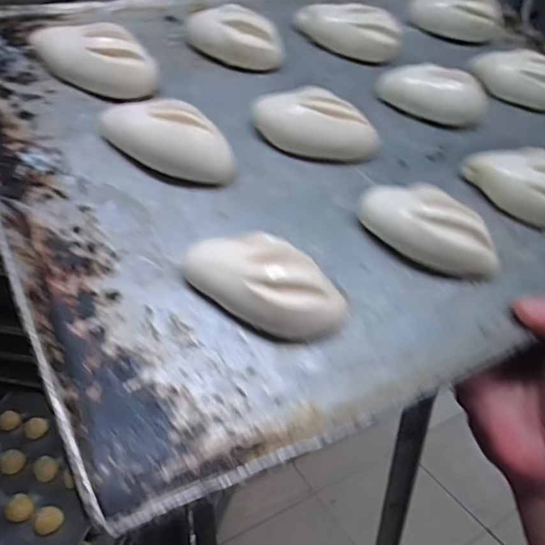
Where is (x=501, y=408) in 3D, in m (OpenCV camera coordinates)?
(0.124, 0.074, 0.276)

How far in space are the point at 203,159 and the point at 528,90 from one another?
25.8cm

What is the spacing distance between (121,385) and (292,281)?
83 millimetres

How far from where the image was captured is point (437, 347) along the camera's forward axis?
0.795 ft

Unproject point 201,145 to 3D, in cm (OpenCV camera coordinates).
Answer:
(-3.8, -6.8, 27.2)

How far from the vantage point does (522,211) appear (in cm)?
30.1

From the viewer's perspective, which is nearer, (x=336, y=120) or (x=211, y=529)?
(x=336, y=120)

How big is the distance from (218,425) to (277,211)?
0.415ft

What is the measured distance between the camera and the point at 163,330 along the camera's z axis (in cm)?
22.4

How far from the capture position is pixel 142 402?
0.200m

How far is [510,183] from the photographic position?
0.973 feet

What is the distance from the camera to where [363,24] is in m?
0.377

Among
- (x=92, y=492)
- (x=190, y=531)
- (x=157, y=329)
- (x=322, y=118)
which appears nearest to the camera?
(x=92, y=492)

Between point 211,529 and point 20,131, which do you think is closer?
point 20,131

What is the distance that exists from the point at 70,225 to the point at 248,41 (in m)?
0.182

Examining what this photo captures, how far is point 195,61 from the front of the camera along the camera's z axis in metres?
0.352

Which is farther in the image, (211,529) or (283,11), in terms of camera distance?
(211,529)

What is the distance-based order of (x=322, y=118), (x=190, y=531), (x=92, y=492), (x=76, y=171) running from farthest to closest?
(x=190, y=531), (x=322, y=118), (x=76, y=171), (x=92, y=492)

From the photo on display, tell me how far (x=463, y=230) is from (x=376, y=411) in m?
0.104

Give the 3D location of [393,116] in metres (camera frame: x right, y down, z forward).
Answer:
(0.083, -0.107, 0.353)

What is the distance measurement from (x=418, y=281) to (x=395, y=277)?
12mm

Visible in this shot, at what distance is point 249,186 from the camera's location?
0.293 meters

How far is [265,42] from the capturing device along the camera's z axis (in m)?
0.347
